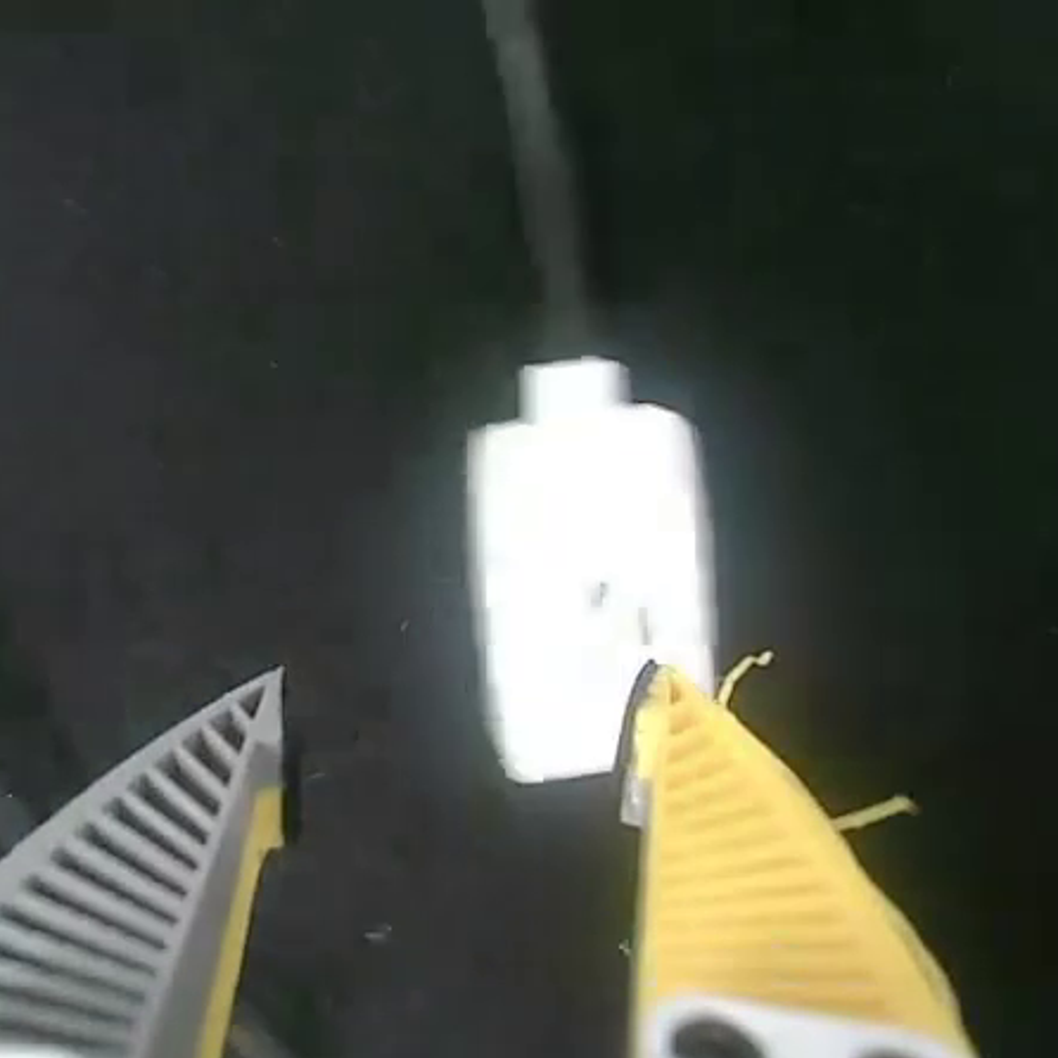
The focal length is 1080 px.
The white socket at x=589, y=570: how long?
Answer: ~65mm
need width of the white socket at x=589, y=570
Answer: ~38mm
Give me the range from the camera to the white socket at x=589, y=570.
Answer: ~171mm
